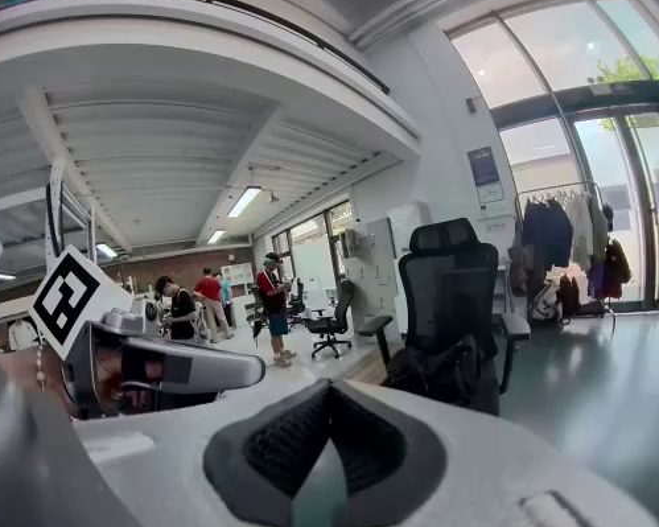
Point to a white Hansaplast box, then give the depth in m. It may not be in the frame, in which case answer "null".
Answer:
null
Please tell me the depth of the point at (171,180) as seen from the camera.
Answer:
Its depth is about 2.31 m.
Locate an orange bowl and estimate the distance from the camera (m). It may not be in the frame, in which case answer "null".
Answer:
null
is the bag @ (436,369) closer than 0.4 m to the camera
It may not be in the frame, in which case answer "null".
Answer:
no
